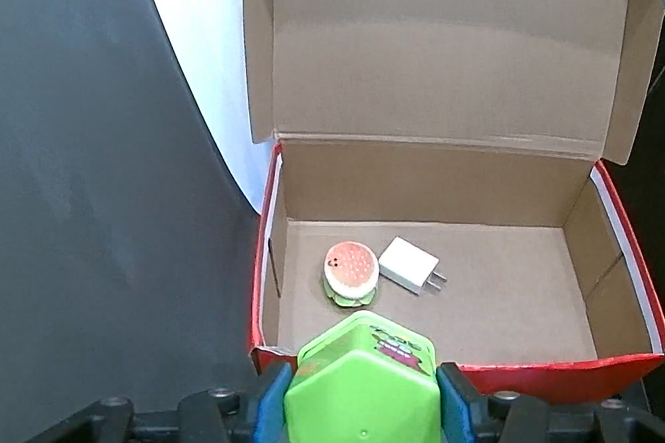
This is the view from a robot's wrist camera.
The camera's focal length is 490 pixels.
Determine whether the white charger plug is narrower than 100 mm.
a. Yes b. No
a. Yes
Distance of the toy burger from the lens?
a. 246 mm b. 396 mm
b. 396 mm
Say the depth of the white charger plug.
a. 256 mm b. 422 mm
b. 422 mm
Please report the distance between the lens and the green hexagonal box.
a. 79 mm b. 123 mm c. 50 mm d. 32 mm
b. 123 mm
